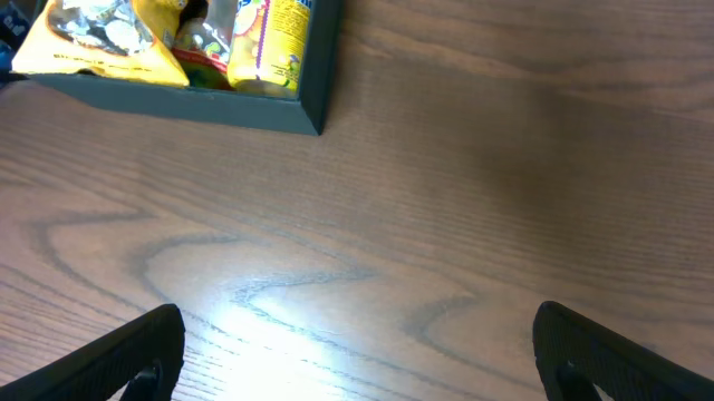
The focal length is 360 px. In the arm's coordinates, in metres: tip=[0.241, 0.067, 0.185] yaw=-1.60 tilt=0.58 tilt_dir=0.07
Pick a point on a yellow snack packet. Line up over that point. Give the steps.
Yellow snack packet: at (103, 37)
Where the gripper would land: (369, 280)
Offset right in the picture ~ -0.177 m
Offset up in the picture ~ 0.163 m
Picture right, in the arm's axes = (cos(yaw), sin(yaw)) = (cos(-1.60), sin(-1.60)) = (-0.029, -1.000)
Picture up, in the arm's axes = (-sin(yaw), cos(yaw)) = (1.000, -0.029)
Move = offset right * picture right + offset up * picture up = -0.177 * (-0.029, -1.000) + 0.163 * (1.000, -0.029) = (0.168, 0.172) m
New position = tip + move = (0.241, 0.067) + (0.168, 0.172) = (0.409, 0.239) m
Length of the move = sqrt(0.168**2 + 0.172**2) = 0.240 m
Lined up before moving (within 0.02 m)? 0.240 >= 0.02, so no
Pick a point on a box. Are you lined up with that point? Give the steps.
Box: at (227, 107)
Where the gripper would land: (369, 280)
Offset right in the picture ~ -0.101 m
Offset up in the picture ~ 0.123 m
Picture right, in the arm's axes = (cos(yaw), sin(yaw)) = (cos(-1.60), sin(-1.60)) = (-0.029, -1.000)
Picture up, in the arm's axes = (-sin(yaw), cos(yaw)) = (1.000, -0.029)
Move = offset right * picture right + offset up * picture up = -0.101 * (-0.029, -1.000) + 0.123 * (1.000, -0.029) = (0.126, 0.097) m
New position = tip + move = (0.241, 0.067) + (0.126, 0.097) = (0.367, 0.164) m
Length of the move = sqrt(0.126**2 + 0.097**2) = 0.159 m
Lined up (within 0.02 m)? 0.159 >= 0.02, so no
